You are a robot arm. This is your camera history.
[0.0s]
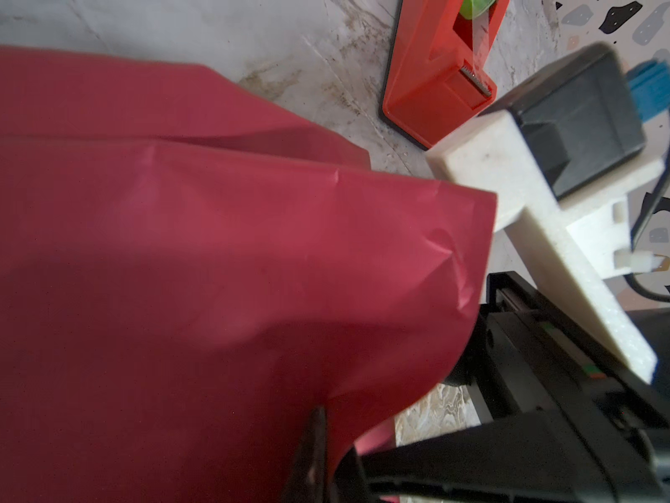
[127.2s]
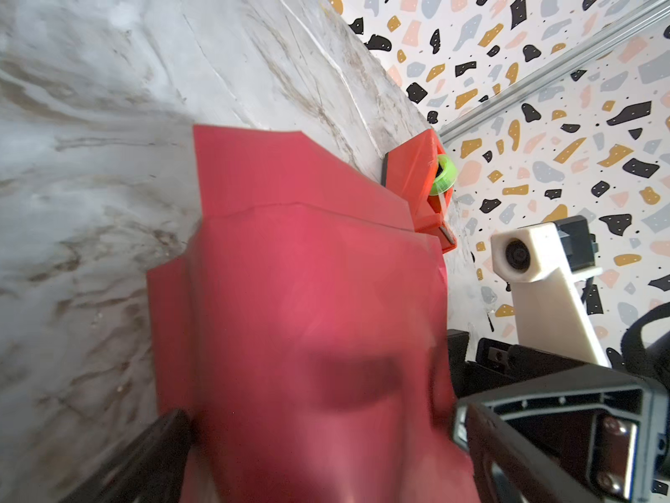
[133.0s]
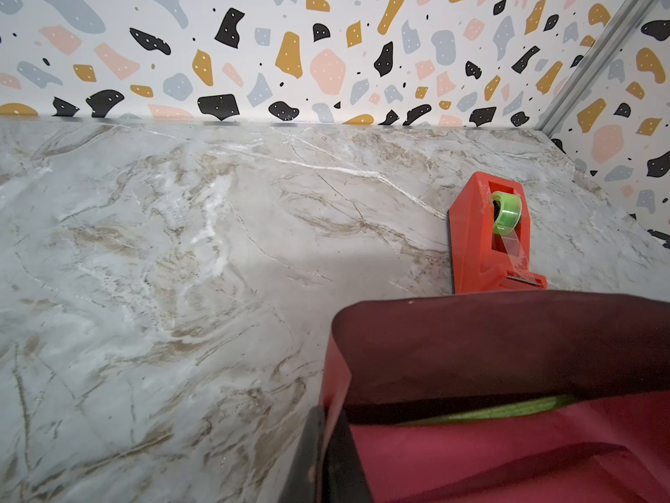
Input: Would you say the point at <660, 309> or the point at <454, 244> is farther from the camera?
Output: The point at <454, 244> is the farther one.
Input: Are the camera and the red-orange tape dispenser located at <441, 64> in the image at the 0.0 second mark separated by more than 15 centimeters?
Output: yep
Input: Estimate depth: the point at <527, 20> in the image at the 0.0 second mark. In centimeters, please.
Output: It's roughly 39.4 centimeters from the lens.
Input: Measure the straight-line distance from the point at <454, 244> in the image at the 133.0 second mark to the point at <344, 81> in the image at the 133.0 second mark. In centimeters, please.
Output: I get 31.1 centimeters.
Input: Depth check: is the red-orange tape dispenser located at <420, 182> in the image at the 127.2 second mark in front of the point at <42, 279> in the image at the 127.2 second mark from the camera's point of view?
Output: nope
